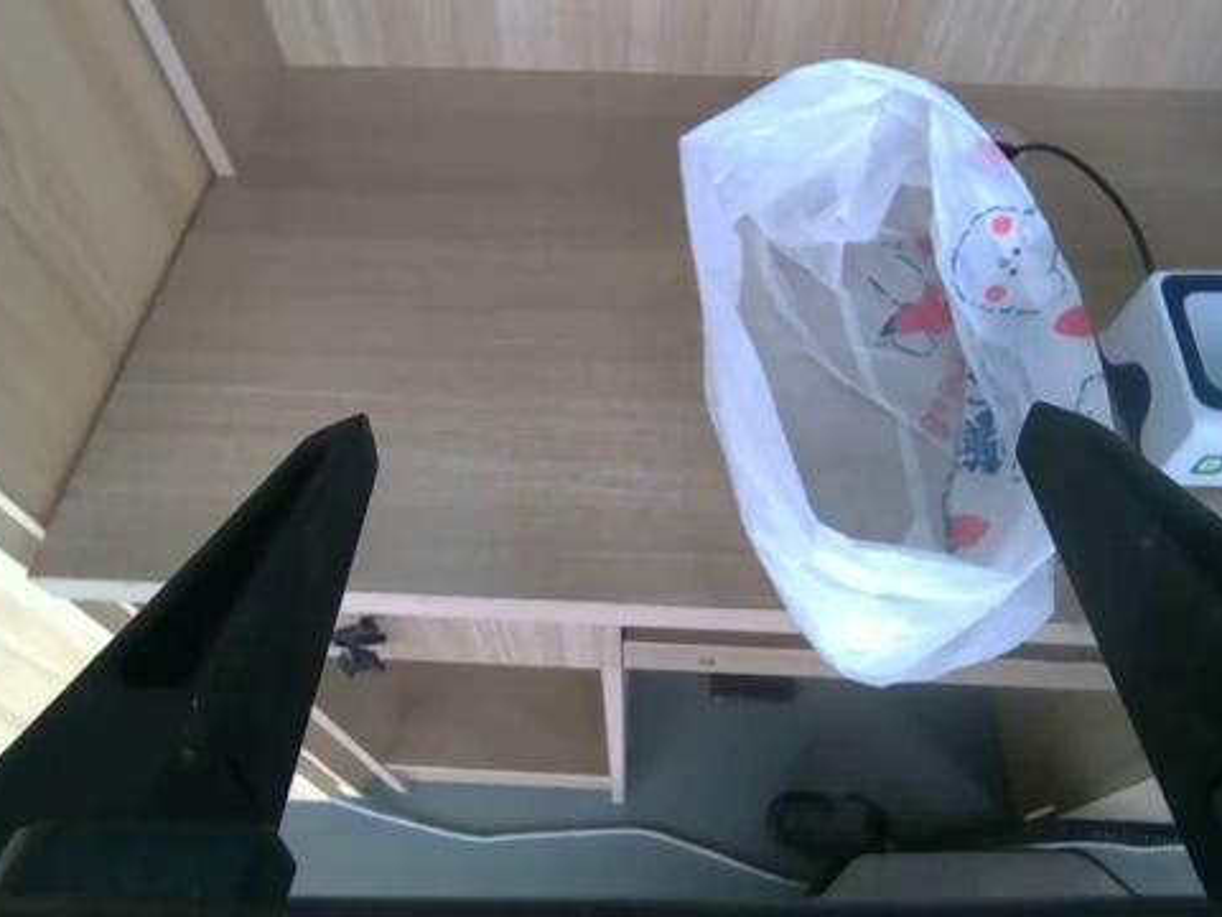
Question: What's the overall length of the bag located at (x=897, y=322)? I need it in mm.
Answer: 338 mm

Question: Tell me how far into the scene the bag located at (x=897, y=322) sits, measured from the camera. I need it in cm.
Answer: 54.6 cm

